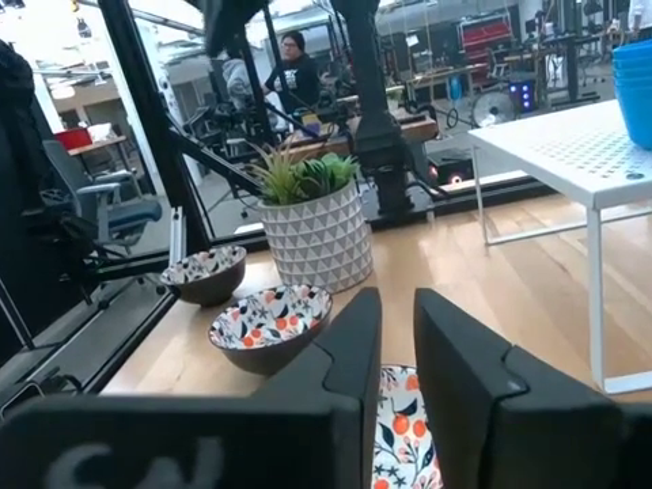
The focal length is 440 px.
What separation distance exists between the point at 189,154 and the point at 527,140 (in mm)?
556

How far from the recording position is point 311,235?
54.5 centimetres

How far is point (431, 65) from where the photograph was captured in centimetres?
347.3

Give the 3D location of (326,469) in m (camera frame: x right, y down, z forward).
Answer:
(0.000, 0.018, 0.035)

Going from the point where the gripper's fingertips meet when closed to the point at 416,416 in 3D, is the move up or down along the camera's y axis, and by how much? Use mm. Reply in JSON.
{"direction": "down", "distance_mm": 100}

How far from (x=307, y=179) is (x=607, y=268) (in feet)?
1.197

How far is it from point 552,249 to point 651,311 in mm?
173

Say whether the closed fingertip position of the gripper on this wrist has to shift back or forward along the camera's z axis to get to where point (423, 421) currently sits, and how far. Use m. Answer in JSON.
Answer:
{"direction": "forward", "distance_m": 0.187}

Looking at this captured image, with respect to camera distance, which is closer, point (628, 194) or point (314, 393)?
point (314, 393)

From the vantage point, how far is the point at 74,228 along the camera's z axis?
89.7 cm

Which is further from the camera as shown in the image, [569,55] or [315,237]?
[569,55]

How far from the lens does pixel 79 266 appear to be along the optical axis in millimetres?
898

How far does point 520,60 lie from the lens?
336.7 centimetres

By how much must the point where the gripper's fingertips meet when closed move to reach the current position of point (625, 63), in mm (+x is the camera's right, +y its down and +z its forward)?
(195, -148, 189)

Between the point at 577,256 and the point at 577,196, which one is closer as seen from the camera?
the point at 577,196

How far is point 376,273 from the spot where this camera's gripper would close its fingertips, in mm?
498

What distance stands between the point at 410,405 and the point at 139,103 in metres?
0.643

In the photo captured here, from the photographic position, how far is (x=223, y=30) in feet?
1.396

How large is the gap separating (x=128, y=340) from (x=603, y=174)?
1.895 feet

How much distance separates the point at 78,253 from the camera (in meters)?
0.902

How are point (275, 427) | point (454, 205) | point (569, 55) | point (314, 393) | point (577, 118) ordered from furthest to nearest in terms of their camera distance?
point (569, 55) > point (454, 205) > point (577, 118) > point (314, 393) > point (275, 427)

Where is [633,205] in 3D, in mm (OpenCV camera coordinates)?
(452, -57, 612)

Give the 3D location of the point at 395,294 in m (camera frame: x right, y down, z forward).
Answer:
(0.087, 0.061, 0.534)

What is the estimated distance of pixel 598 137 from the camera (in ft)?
1.251

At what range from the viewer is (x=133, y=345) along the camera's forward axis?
58.9cm

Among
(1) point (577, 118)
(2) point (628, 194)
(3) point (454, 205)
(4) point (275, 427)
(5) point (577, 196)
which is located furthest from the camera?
(3) point (454, 205)

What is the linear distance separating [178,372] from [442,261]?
354 mm
